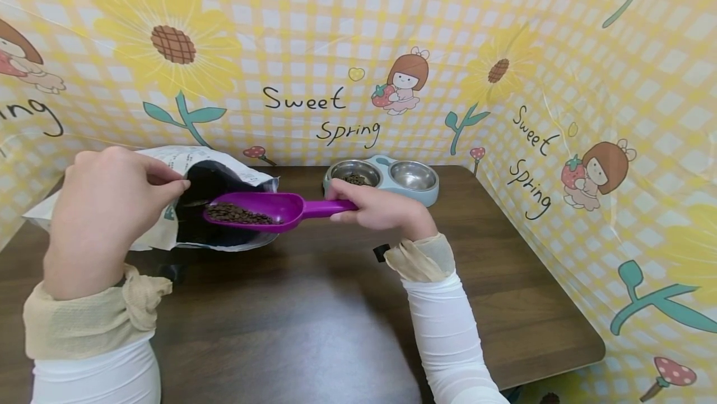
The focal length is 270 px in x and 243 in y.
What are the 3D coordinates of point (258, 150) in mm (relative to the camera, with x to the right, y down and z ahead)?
(-262, -134, 640)

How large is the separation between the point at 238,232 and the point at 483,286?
0.48 meters

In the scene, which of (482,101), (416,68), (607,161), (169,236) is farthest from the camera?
(482,101)

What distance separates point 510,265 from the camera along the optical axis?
23.53 inches

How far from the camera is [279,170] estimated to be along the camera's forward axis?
0.72 metres

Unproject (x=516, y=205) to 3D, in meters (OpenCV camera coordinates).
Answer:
(0.362, 0.008, 0.673)

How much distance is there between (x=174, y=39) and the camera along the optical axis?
1.341 feet

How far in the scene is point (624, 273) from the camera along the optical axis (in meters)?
0.44

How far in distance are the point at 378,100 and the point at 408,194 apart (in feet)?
0.78

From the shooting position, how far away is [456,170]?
0.86 metres

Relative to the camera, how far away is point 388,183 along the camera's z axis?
0.65 m

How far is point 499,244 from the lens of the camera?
2.101 feet

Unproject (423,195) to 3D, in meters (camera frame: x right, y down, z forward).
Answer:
(0.123, -0.019, 0.631)

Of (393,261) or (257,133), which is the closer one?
(393,261)

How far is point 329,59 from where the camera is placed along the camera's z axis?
49.0 centimetres

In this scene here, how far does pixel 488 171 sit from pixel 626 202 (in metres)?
0.38

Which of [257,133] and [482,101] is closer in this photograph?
[257,133]

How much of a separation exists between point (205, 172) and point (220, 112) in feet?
0.43

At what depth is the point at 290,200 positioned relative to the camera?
0.44 metres

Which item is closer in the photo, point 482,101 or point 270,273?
point 270,273

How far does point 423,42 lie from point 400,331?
0.59 meters

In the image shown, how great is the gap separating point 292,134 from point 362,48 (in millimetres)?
240

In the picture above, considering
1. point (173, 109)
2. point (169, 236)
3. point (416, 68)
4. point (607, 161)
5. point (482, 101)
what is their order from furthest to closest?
point (482, 101)
point (416, 68)
point (173, 109)
point (607, 161)
point (169, 236)
